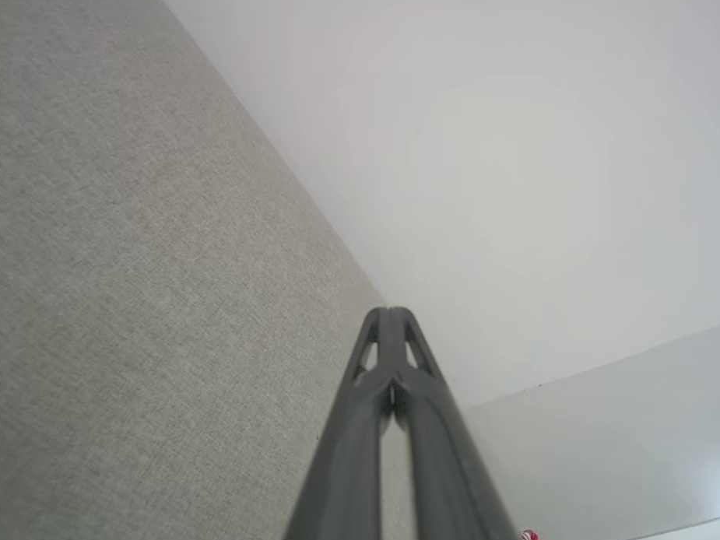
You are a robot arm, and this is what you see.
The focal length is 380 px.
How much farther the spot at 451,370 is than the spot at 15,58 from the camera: 0.62 m.
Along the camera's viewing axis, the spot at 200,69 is 0.35 m out.
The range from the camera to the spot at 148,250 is 0.21 m.
